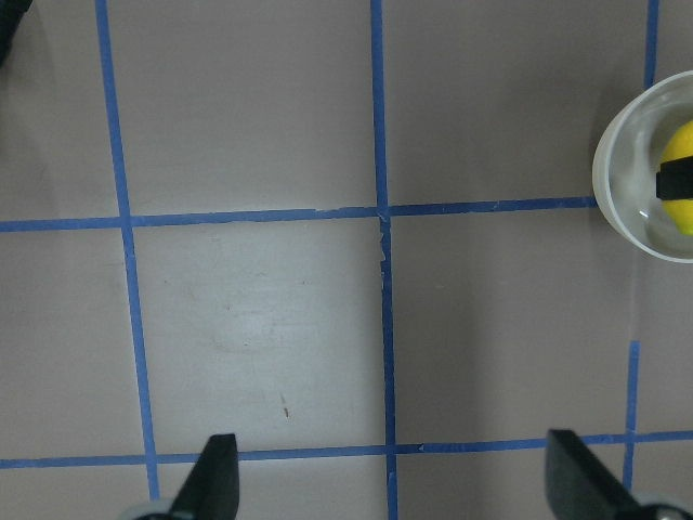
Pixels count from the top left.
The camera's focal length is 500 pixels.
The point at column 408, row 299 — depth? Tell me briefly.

Maybe 0.479 m.

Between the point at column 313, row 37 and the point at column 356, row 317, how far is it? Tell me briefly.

0.257 m

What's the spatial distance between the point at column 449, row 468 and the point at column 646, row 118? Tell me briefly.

Straight line: 0.381 m.

